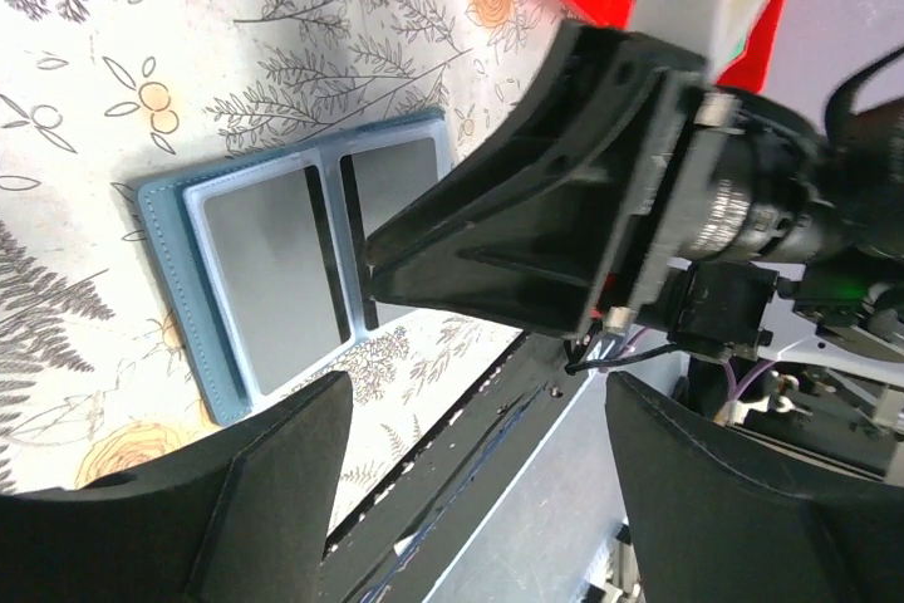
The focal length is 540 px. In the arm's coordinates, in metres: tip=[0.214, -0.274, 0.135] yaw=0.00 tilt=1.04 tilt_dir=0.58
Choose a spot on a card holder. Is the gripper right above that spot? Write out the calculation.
Card holder: pixel (261, 220)
Spot straight below the gripper: (246, 292)
Gap right in the image ≈ 0.011 m
Gap up in the image ≈ 0.027 m
Image right, in the arm's axes = (cos(yaw), sin(yaw)) = (cos(0.00), sin(0.00)) = (1.000, 0.000)
Image up, in the arm's axes = (-sin(yaw), cos(yaw)) = (0.000, 1.000)
Move = gap right × image right + gap up × image up = 0.011 × (1.000, 0.000) + 0.027 × (0.000, 1.000) = (0.011, 0.027) m
Goal = tip + move = (0.214, -0.274) + (0.011, 0.027) = (0.225, -0.247) m
Distance to move = √(0.011² + 0.027²) = 0.029 m
Lined up (within 0.02 m)? 0.029 ≥ 0.02, so no
